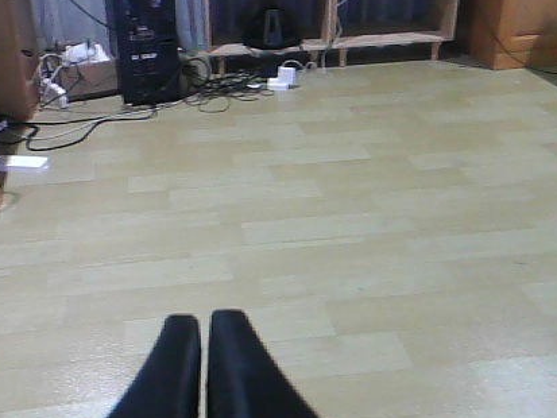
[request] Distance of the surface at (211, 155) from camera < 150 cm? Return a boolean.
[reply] false
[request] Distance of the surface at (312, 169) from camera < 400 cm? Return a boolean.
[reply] true
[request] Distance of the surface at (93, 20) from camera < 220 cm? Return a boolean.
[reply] false
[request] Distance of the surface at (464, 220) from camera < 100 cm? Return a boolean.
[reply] false
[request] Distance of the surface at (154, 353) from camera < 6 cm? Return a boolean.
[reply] false
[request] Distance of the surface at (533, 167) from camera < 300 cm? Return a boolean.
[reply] true
